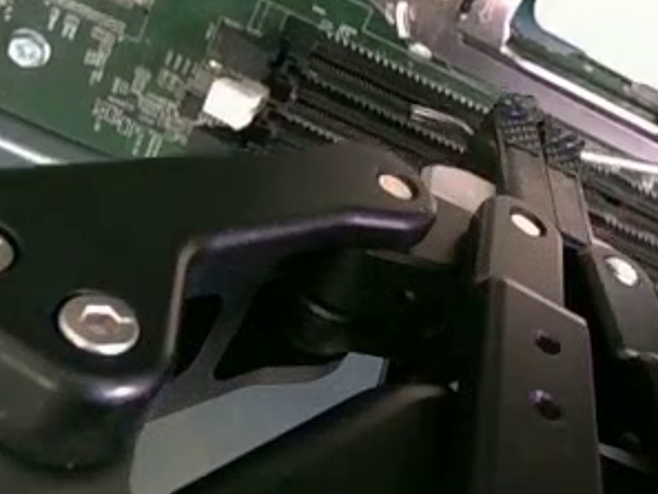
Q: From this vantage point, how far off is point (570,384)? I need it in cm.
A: Point (570,384) sits about 8.6 centimeters away.
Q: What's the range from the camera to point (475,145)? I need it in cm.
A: It's roughly 15.2 centimeters from the lens.
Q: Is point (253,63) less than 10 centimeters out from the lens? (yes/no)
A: No.
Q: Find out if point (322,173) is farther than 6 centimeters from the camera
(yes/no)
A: Yes.
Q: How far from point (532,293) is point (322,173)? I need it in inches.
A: 1.2 inches
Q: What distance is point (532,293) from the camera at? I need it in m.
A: Depth: 0.098 meters.
